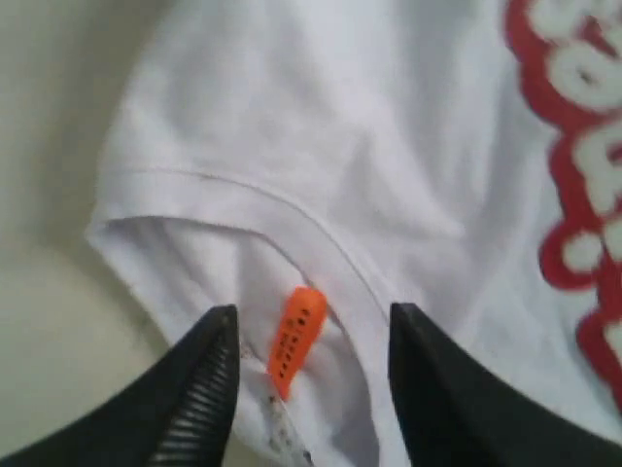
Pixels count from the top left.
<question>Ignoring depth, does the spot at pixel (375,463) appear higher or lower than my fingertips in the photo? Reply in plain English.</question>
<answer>The spot at pixel (375,463) is lower in the photo.</answer>
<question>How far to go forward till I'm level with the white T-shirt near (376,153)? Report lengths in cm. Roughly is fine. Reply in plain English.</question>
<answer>It's 9 cm.</answer>
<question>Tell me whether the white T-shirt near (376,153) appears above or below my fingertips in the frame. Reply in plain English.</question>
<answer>In the frame, the white T-shirt near (376,153) is above the fingertips.</answer>
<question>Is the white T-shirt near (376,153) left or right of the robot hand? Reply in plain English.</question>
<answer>That's right.</answer>
